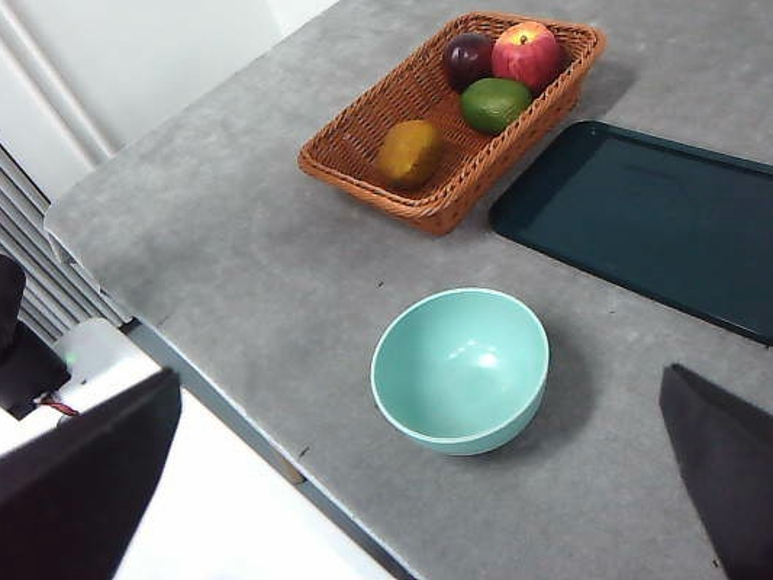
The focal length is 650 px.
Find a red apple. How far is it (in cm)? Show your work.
Position in the image: (527, 51)
Edges: (516, 80), (543, 25)
Apparent size = √((543 − 516)² + (80 − 25)²) = 61 px
Actual size ≈ 6.2 cm
Distance = focal length × actual size / apparent size = 650 × 6.2 / 61 = 66.1 cm
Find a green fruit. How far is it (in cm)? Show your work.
Position in the image: (493, 102)
Edges: (469, 124), (512, 81)
Apparent size = √((512 − 469)² + (124 − 81)²) = 61 px
Actual size ≈ 5.9 cm
Distance = focal length × actual size / apparent size = 650 × 5.9 / 61 = 62.9 cm
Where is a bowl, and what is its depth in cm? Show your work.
Position in the image: (459, 369)
Edges: (371, 371), (546, 371)
Apparent size = 546 − 371 = 175 px
Actual size ≈ 11.7 cm
Distance = focal length × actual size / apparent size = 650 × 11.7 / 175 = 43.5 cm
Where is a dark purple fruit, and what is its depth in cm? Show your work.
Position in the image: (464, 58)
Edges: (445, 70), (492, 47)
Apparent size = √((492 − 445)² + (70 − 47)²) = 52 px
Actual size ≈ 5.5 cm
Distance = focal length × actual size / apparent size = 650 × 5.5 / 52 = 68.8 cm
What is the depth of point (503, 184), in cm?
62.2
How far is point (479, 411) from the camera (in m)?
0.46
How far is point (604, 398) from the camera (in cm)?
44.6
